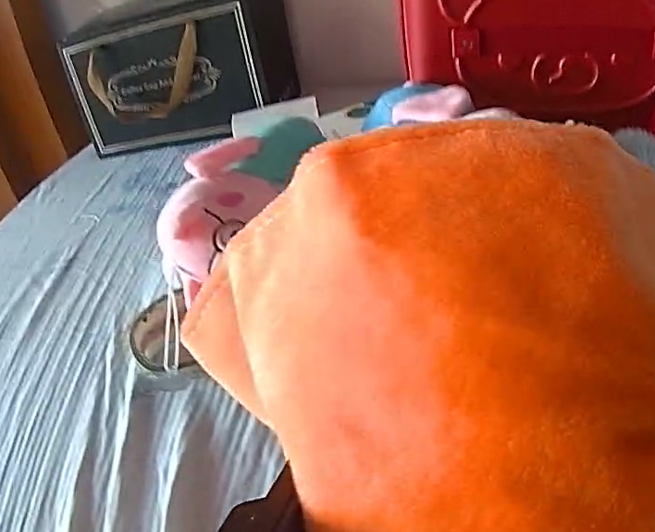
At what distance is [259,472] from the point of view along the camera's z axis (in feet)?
1.141

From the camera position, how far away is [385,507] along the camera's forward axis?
0.287 ft

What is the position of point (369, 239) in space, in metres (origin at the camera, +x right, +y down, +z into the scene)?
(0.007, -0.004, 0.095)

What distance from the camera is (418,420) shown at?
86 mm

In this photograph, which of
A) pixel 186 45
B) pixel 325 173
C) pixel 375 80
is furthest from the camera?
pixel 375 80

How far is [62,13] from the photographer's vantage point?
772mm

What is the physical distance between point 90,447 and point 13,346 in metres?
0.184

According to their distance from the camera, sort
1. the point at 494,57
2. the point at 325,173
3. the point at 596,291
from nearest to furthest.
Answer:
the point at 596,291 < the point at 325,173 < the point at 494,57

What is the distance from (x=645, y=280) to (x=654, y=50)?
1.511 feet

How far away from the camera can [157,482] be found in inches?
14.11

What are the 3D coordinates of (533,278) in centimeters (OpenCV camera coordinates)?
(3.2, 0.2, 8.5)

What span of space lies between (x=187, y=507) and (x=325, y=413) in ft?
0.958

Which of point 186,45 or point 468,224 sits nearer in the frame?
point 468,224

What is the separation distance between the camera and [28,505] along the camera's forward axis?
36.8 centimetres

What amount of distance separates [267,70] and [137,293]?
29.8 centimetres

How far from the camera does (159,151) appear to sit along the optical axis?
28.38 inches

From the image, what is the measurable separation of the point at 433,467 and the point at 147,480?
1.090 ft

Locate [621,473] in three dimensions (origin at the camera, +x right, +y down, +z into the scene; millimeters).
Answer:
(45, 33, 76)

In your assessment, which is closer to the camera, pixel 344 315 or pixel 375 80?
pixel 344 315

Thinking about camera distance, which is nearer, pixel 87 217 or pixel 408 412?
pixel 408 412

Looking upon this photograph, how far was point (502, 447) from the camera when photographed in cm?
8.1

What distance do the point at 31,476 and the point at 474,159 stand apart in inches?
17.07

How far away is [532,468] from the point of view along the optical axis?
0.258 feet
